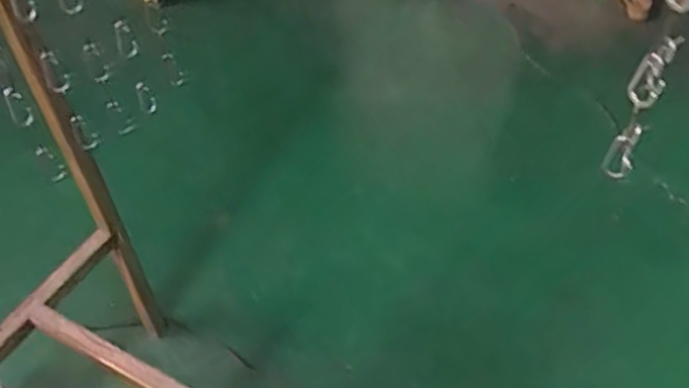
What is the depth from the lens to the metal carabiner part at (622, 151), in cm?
44.3
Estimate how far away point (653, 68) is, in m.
0.390
